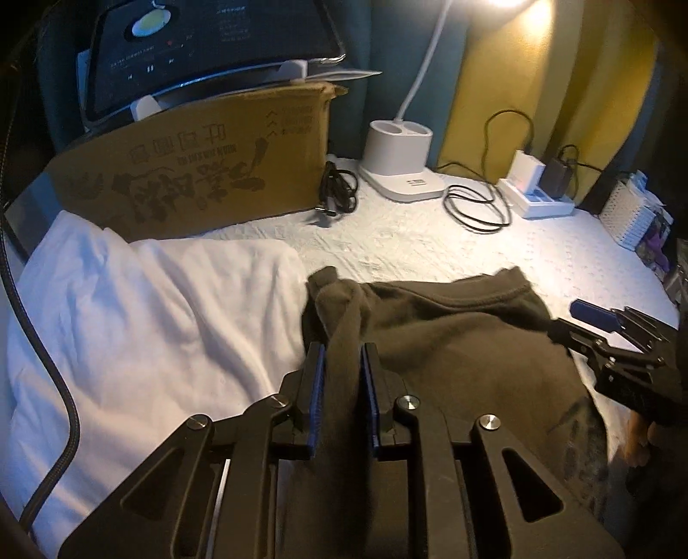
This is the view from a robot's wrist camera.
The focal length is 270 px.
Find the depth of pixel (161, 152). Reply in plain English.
The camera is separated from pixel (161, 152) by 6.1in.
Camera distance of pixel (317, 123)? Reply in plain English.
Pixel (317, 123) lies at roughly 7.7in from the camera.
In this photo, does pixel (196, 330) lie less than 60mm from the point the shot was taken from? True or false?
false
